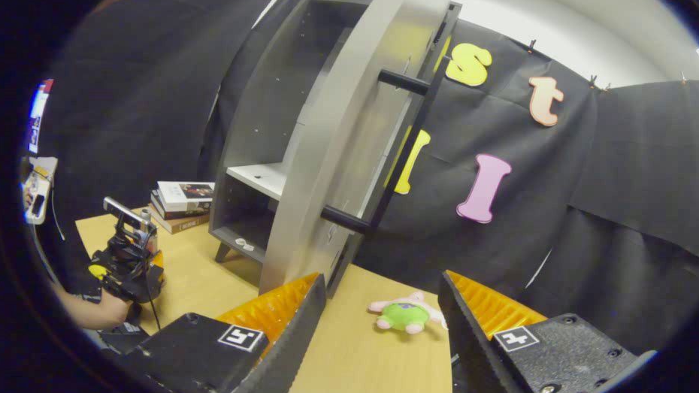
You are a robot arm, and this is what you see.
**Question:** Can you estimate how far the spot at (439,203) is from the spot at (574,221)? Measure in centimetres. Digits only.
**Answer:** 64.7

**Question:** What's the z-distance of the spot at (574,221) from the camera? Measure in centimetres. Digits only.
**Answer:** 69.4

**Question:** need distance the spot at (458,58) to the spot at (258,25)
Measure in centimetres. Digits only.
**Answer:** 90.6

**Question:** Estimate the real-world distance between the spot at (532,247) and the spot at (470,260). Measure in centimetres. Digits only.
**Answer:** 30.6

